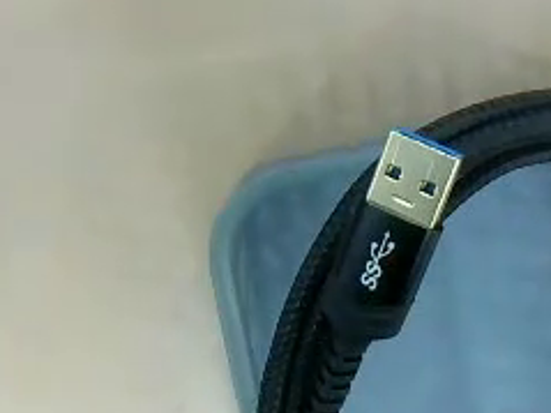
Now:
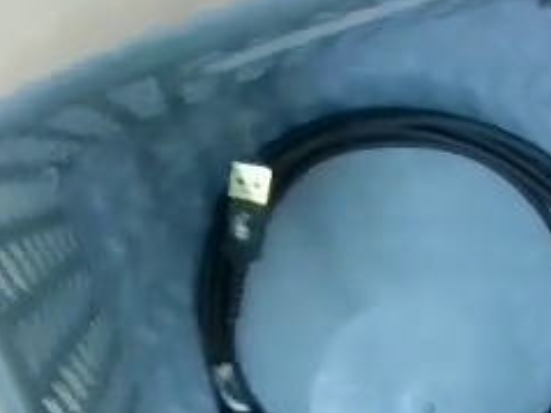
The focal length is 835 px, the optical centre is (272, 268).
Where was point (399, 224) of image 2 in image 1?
[504, 276]
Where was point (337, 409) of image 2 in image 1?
out of view
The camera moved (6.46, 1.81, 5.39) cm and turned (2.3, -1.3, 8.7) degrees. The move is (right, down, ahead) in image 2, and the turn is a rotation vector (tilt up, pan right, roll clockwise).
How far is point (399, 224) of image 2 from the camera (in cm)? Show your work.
Same point in image 1: (504, 276)
Lens distortion: too large to triangulate
Depth by eye ≈ 30.6 cm
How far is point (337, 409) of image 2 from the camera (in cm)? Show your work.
Same point in image 1: out of view, so can't triangulate
Depth by eye ≈ 31.7 cm
